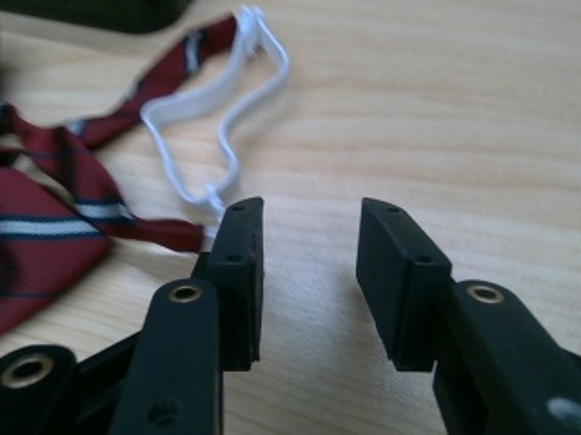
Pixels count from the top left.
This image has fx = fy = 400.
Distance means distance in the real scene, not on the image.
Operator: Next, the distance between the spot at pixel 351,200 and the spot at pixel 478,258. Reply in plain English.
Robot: The distance separating the spot at pixel 351,200 and the spot at pixel 478,258 is roughly 4.2cm.
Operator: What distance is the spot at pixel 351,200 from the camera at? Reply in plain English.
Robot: Along the camera's viewing axis, the spot at pixel 351,200 is 13.0cm out.
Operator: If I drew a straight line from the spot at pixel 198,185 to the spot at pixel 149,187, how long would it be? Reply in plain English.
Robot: The 3D distance between the spot at pixel 198,185 and the spot at pixel 149,187 comes to 1.6cm.
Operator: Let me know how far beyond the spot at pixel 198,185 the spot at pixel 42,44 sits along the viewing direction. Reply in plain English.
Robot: The depth of the spot at pixel 42,44 exceeds that of the spot at pixel 198,185 by 3.7cm.
